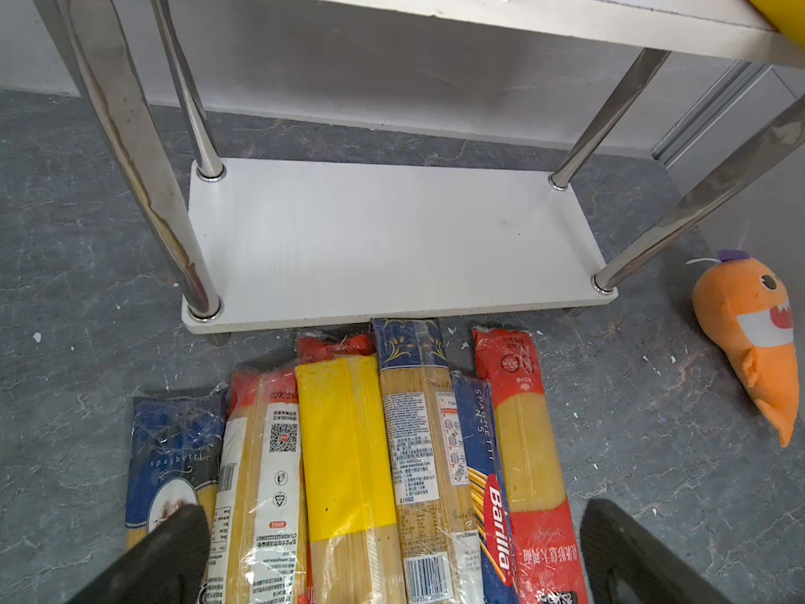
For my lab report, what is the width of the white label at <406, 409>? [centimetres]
Best guess: 3.7 cm.
